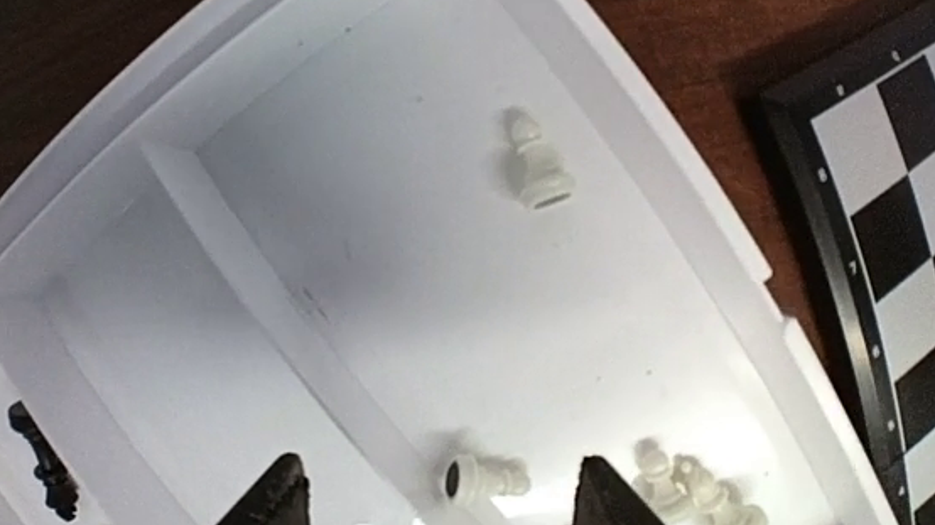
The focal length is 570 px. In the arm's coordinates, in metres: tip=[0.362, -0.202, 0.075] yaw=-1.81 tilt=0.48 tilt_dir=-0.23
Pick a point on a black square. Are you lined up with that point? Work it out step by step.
Black square: pixel (912, 93)
Where the gripper would land: (445, 387)
Error right in the image ≈ 0.157 m
Error up in the image ≈ 0.089 m
Image right, in the arm's axes = (cos(yaw), sin(yaw)) = (cos(-1.81), sin(-1.81)) = (-0.237, -0.972)
Image up, in the arm's axes = (-sin(yaw), cos(yaw)) = (0.972, -0.237)
Move = error right × image right + error up × image up = 0.157 × (-0.237, -0.972) + 0.089 × (0.972, -0.237) = (0.049, -0.174) m
Target = tip + move = (0.362, -0.202) + (0.049, -0.174) = (0.411, -0.376) m
Length of the move = √(0.049² + (-0.174)²) = 0.181 m
Lined up (within 0.02 m)? 0.181 ≥ 0.02, so no
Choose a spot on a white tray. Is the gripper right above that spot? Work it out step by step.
White tray: pixel (274, 250)
Where the gripper would land: (445, 387)
Error right in the image ≈ -0.050 m
Error up in the image ≈ 0.039 m
Image right, in the arm's axes = (cos(yaw), sin(yaw)) = (cos(-1.81), sin(-1.81)) = (-0.237, -0.972)
Image up, in the arm's axes = (-sin(yaw), cos(yaw)) = (0.972, -0.237)
Move = error right × image right + error up × image up = -0.050 × (-0.237, -0.972) + 0.039 × (0.972, -0.237) = (0.050, 0.039) m
Target = tip + move = (0.362, -0.202) + (0.050, 0.039) = (0.412, -0.163) m
Length of the move = √(0.050² + 0.039²) = 0.063 m
Lined up (within 0.02 m)? 0.063 ≥ 0.02, so no
